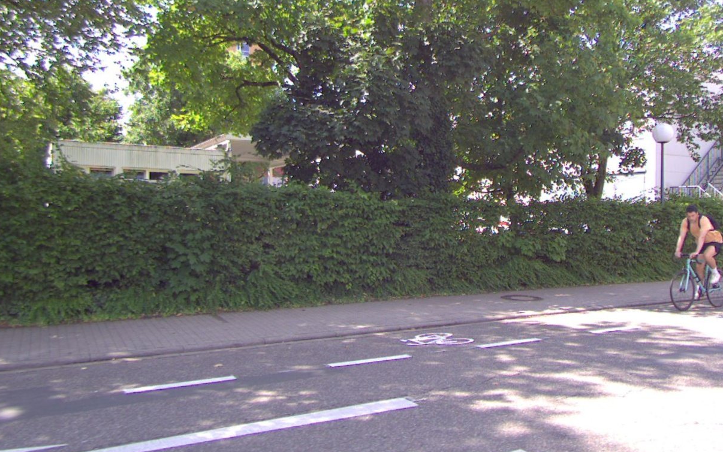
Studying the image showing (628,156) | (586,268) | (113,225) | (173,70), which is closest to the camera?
(113,225)

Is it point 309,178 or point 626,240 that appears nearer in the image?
point 309,178

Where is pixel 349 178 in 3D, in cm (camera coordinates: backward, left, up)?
(-1086, 22, 85)

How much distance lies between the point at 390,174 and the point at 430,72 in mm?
2240

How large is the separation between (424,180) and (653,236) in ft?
20.1

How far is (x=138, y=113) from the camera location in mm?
37258

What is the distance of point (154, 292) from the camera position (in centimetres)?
909

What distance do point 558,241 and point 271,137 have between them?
661 cm

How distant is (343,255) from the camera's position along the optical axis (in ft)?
34.4

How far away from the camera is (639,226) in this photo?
14539 millimetres

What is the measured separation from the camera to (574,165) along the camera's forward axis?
39.9 feet

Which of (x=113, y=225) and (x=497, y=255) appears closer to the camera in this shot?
(x=113, y=225)

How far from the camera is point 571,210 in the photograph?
524 inches

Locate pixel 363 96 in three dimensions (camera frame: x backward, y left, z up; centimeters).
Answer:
(-1041, -3, 222)

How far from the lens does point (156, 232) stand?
9.01m

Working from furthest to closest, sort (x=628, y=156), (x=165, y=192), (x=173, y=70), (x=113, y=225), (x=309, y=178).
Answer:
(x=628, y=156), (x=173, y=70), (x=309, y=178), (x=165, y=192), (x=113, y=225)

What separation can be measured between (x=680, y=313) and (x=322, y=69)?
7.64 m

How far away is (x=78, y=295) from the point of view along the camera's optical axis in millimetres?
8459

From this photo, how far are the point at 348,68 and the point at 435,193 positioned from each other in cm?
304

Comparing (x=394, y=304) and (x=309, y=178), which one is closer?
(x=394, y=304)

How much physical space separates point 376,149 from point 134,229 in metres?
5.81

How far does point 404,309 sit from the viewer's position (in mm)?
9129

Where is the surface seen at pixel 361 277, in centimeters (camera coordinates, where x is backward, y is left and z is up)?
(-1080, 1, -90)
